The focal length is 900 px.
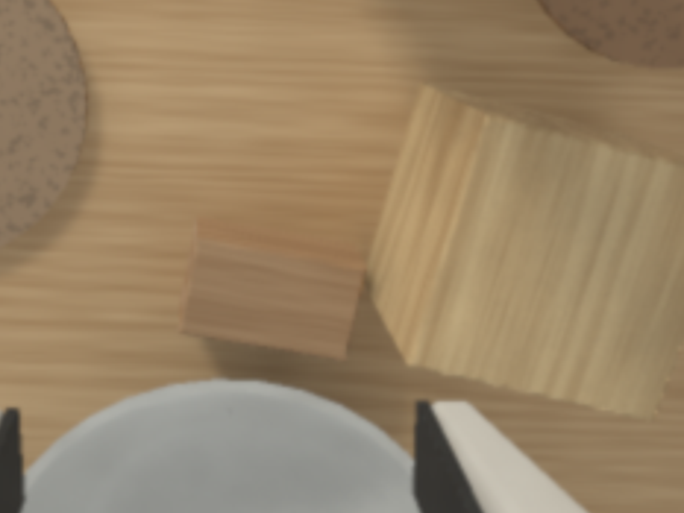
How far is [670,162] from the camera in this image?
7.95 inches

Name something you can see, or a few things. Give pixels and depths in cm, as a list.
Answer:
- block (544, 250): 20.4 cm

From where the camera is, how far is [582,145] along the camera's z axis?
7.77 inches

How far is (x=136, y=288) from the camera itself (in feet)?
0.83

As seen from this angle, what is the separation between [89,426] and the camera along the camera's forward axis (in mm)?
228
